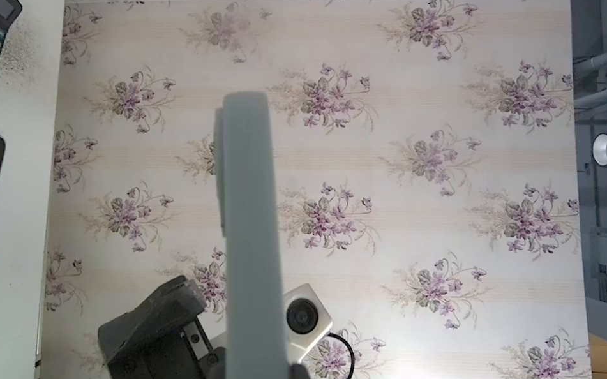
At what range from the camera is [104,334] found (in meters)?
0.256

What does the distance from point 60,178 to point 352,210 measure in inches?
22.01

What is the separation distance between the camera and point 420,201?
0.821 meters

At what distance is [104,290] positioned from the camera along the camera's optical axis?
0.799 metres

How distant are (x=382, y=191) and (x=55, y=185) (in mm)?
624

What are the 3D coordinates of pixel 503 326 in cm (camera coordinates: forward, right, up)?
(82.5, 34.5, -21.9)

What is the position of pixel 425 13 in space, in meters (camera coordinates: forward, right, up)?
(0.812, 0.228, 0.314)

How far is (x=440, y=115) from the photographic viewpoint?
0.819 meters

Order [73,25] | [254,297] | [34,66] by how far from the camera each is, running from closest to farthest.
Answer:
1. [254,297]
2. [34,66]
3. [73,25]

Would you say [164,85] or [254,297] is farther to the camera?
[164,85]

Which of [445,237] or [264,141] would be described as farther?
[445,237]

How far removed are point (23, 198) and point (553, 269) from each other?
35.48 inches

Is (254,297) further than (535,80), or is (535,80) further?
(535,80)

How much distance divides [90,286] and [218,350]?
2.029 feet

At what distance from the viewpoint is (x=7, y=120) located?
582mm

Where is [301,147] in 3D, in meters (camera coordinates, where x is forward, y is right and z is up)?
(0.813, -0.007, 0.077)

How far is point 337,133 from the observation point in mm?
814

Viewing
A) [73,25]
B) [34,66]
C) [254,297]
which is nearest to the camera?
[254,297]

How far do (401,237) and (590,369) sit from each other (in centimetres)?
37.2

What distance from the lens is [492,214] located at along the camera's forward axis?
2.707 ft

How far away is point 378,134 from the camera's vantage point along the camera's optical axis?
816 mm

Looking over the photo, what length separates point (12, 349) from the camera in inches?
25.15

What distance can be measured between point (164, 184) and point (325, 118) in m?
0.326
